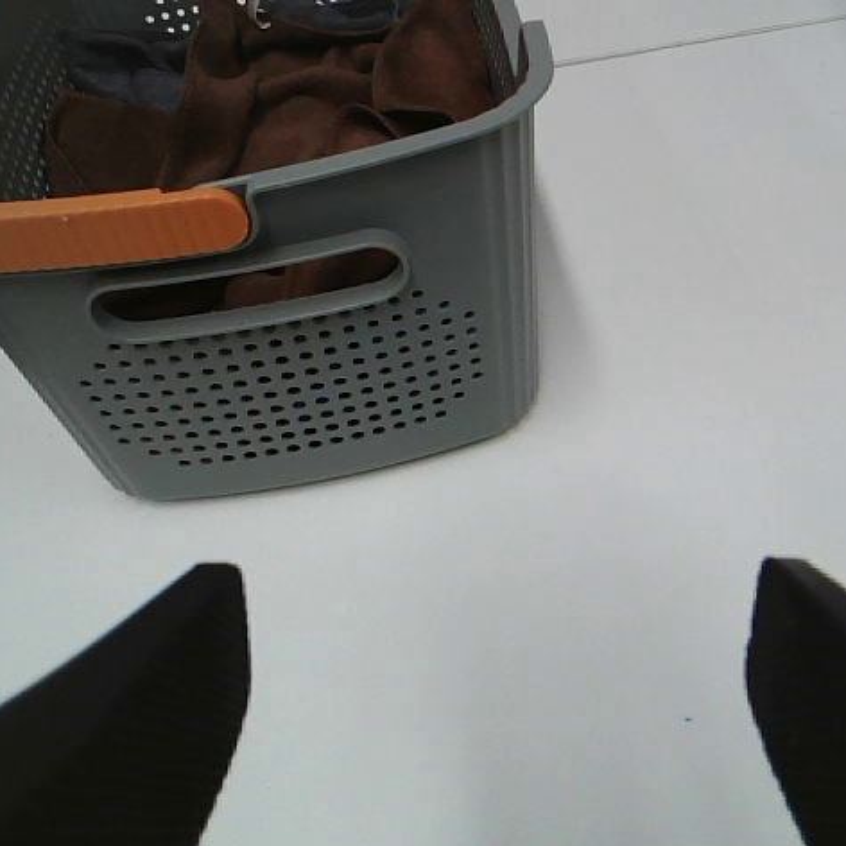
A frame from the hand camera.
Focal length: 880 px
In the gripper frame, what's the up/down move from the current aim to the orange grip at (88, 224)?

up 1.8 cm

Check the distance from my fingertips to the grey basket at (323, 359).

approx. 27.0 cm

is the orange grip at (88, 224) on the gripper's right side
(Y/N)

N

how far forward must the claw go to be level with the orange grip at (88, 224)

approx. 20.1 cm

